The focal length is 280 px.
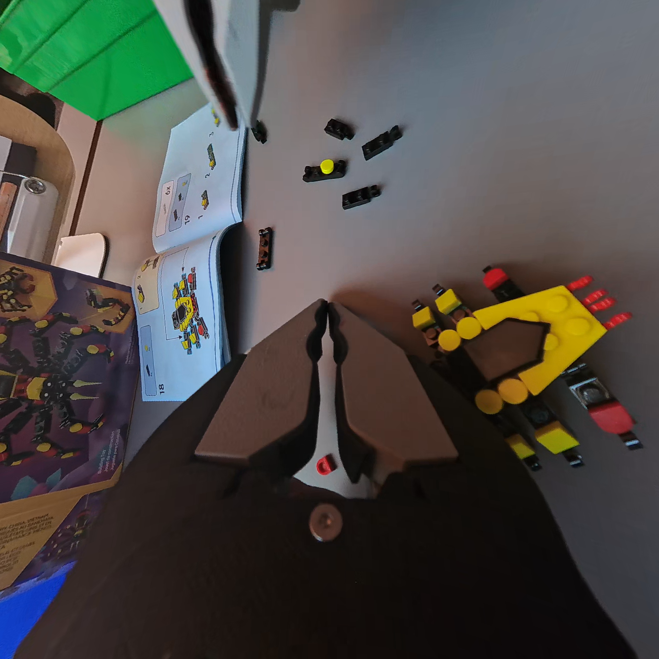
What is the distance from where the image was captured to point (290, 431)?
7.0cm

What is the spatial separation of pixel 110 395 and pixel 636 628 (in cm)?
29.5

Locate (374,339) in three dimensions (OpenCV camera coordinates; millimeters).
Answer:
(17, 4, 103)

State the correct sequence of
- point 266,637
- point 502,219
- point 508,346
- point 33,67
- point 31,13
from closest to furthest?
point 266,637, point 508,346, point 502,219, point 31,13, point 33,67

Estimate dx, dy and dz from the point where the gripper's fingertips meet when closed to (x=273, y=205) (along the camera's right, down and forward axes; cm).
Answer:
(-3.8, -7.1, 3.8)

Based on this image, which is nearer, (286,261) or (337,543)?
(337,543)

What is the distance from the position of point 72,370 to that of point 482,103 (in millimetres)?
294

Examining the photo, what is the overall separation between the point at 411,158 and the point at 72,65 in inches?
14.88

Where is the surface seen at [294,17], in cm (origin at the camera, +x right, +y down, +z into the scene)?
(-2.7, -24.1, 21.3)

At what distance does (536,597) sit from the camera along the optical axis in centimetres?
4.2

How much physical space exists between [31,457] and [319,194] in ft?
0.81

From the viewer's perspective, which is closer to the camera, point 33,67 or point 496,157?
point 496,157

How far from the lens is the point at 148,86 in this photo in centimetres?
29.4

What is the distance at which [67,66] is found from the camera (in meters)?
0.28

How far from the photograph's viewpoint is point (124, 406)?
0.725 feet

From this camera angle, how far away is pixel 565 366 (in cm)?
7.9

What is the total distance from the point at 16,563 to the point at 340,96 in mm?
354

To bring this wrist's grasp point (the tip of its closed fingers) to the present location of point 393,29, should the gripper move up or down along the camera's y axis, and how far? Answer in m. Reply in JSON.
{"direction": "up", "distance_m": 0.166}

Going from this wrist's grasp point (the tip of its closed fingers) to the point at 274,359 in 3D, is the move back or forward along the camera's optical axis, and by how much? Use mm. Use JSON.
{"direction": "back", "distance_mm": 59}

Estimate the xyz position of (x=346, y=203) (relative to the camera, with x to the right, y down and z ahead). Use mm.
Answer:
(10, -72, 158)

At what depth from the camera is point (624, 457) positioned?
0.303ft

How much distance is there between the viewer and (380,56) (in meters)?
0.17

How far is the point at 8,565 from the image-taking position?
16.6 cm

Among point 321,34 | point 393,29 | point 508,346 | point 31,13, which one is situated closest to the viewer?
point 508,346

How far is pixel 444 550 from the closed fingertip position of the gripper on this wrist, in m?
0.12

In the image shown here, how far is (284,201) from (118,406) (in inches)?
7.98

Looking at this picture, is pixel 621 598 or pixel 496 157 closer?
pixel 621 598
